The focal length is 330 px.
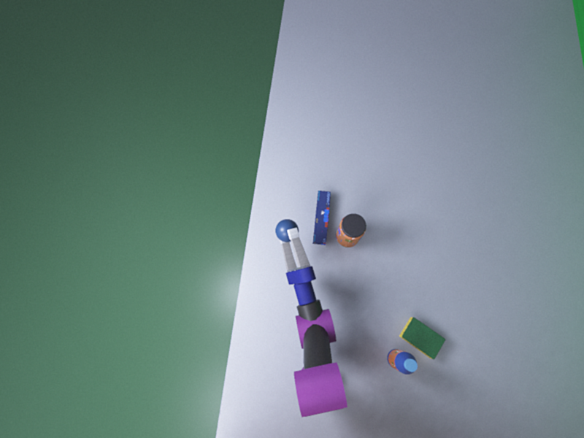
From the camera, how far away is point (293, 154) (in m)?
1.17

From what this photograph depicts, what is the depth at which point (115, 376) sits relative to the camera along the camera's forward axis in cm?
162.8

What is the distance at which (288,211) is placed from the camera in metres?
1.11

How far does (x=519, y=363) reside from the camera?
954 mm

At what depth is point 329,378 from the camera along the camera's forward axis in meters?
0.65

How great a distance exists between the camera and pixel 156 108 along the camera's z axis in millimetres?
2072

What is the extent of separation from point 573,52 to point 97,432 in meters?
2.64

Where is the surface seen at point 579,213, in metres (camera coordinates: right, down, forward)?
(0.953, -0.018, 1.076)

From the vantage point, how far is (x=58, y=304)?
5.707ft

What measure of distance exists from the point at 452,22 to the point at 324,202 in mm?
954

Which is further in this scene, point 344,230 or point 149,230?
point 149,230

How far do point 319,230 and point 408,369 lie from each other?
0.46 m

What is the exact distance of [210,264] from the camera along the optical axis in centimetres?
177.4

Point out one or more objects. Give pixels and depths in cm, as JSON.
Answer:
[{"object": "jar", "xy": [350, 230], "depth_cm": 93.9}, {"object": "sponge", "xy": [422, 338], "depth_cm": 95.3}, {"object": "bottle", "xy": [402, 361], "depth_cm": 85.9}, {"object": "ball", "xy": [284, 229], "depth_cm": 88.5}]

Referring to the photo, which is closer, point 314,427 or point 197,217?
point 314,427

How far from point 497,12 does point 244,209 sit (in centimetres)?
145.9

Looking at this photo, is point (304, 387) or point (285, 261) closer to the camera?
point (304, 387)

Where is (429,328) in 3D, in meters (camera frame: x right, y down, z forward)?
(0.406, 0.324, 0.960)
